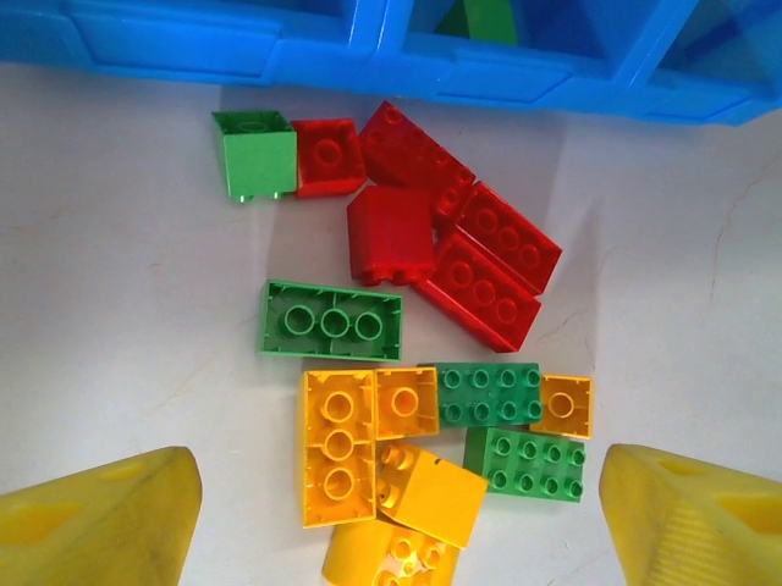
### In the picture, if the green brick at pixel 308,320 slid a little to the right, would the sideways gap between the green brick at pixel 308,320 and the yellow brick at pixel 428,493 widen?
no

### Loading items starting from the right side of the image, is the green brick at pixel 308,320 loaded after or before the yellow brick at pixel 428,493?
after

